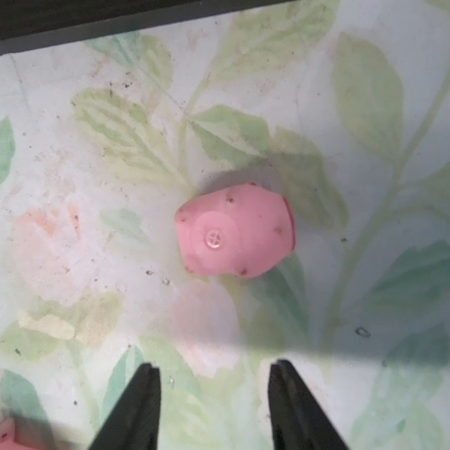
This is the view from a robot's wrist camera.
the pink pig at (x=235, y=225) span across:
0.04 m.
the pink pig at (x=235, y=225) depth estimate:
0.11 m.
